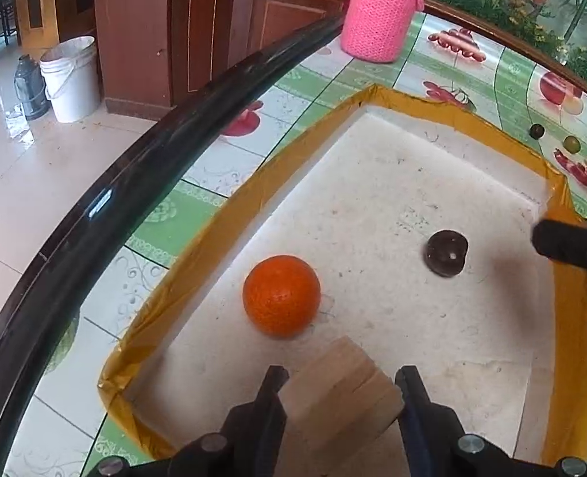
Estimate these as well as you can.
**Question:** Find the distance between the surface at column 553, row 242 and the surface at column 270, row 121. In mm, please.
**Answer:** 216 mm.

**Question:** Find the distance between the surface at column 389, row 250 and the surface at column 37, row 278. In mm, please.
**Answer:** 206 mm.

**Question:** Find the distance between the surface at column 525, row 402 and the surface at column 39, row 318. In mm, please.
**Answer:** 264 mm.

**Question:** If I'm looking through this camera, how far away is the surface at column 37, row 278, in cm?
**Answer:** 15.9 cm.

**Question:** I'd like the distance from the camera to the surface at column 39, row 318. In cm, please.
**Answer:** 14.3 cm.

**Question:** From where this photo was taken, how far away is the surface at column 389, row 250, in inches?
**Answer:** 8.0 in.

